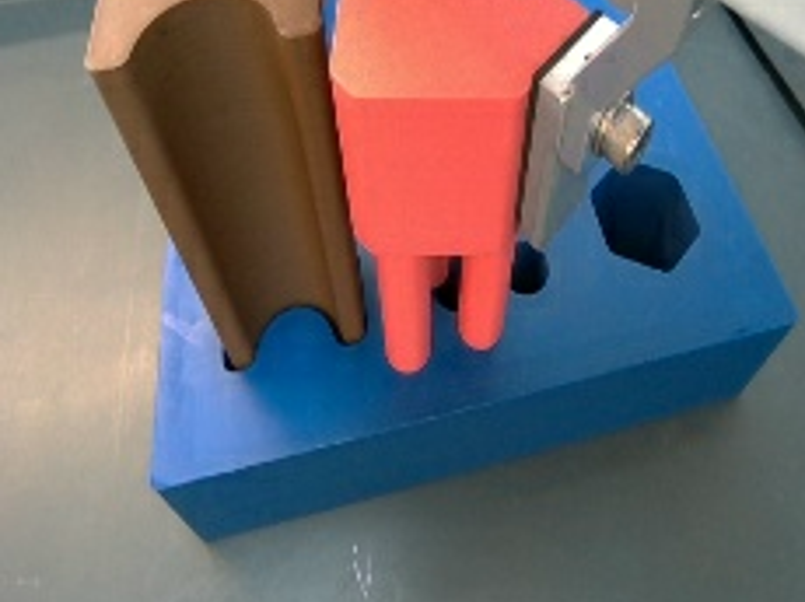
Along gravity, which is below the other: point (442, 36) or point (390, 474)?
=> Point (390, 474)
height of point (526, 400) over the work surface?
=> About 4.5 cm
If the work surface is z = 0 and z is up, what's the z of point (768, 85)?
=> About 0.0 cm
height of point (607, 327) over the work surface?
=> About 5.0 cm
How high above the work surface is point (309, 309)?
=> About 4.9 cm
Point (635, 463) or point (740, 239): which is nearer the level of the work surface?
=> Point (635, 463)
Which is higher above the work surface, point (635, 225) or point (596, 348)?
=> Point (596, 348)
